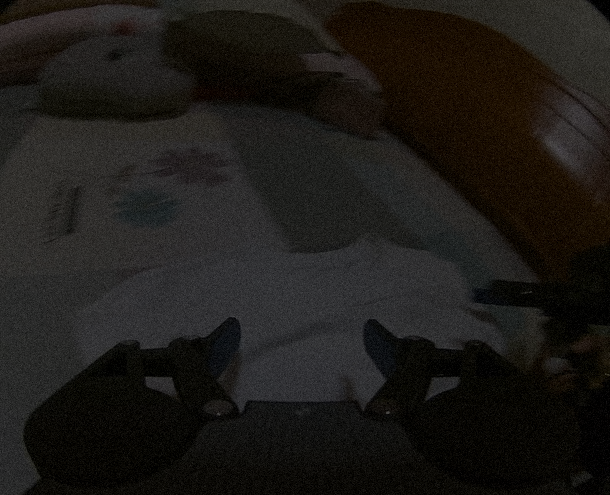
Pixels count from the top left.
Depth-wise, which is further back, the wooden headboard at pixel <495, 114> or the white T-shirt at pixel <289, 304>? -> the wooden headboard
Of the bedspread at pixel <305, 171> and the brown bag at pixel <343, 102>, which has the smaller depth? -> the bedspread
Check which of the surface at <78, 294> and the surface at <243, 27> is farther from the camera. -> the surface at <243, 27>
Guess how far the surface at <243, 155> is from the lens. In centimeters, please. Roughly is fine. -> 40 centimeters
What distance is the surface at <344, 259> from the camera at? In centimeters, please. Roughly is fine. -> 31 centimeters
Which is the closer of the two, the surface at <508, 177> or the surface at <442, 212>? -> the surface at <442, 212>
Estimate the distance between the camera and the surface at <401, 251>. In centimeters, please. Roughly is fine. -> 36 centimeters
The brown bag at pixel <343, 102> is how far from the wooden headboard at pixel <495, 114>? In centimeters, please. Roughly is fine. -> 53 centimeters
